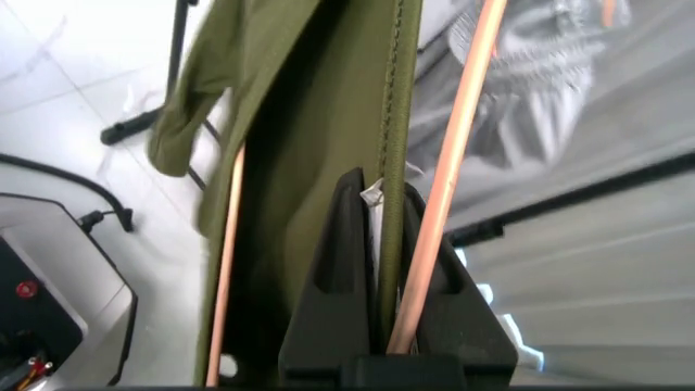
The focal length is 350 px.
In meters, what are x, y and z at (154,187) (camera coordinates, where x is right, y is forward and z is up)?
(-0.553, 1.019, 0.021)

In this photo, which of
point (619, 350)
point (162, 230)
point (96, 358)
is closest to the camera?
point (96, 358)

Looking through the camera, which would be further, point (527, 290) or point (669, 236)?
point (527, 290)

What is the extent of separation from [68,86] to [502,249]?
1.513 metres

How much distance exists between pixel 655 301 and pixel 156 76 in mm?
1709

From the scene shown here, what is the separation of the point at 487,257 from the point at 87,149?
1.404m

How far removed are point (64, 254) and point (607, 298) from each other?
149.3 cm

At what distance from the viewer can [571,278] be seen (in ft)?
3.835

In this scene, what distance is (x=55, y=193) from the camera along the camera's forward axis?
2.922ft

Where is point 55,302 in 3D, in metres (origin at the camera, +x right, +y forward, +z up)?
(-0.525, 0.628, -0.198)

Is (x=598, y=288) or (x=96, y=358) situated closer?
(x=96, y=358)

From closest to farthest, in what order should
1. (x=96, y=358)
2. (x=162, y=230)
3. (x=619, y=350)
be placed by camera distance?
(x=96, y=358) < (x=162, y=230) < (x=619, y=350)

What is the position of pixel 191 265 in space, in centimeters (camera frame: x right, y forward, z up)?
(-43.8, 100.3, -20.5)

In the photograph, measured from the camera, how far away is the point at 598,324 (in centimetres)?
122.3

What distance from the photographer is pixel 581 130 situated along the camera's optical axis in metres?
0.934

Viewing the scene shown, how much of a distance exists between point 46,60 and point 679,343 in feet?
6.890

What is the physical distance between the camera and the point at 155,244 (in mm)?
972

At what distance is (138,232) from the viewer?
960 mm

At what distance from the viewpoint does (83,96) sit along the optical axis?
1.001 metres

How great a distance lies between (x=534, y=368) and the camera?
59.34 inches

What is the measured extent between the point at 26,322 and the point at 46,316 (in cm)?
2.6

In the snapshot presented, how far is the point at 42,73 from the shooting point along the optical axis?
0.968 meters

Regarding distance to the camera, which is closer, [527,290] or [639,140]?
[639,140]
